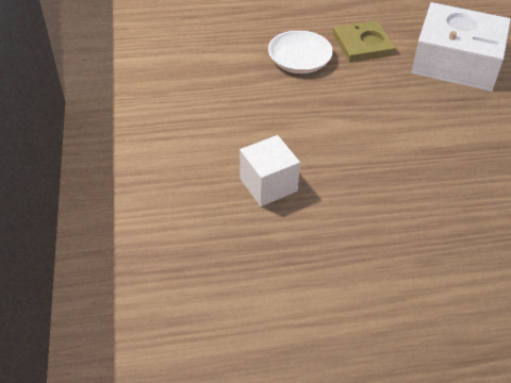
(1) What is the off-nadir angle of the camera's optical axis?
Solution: 42 deg.
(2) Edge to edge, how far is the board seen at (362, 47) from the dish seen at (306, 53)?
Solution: 1.9 cm.
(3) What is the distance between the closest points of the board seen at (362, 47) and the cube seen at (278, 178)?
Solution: 19.6 cm.
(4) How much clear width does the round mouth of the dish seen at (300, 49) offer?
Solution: 7.4 cm.
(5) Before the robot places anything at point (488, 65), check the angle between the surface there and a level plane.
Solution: 90 deg.
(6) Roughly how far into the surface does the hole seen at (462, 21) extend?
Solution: 0.5 cm.
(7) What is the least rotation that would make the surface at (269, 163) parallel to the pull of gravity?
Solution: 90 deg.
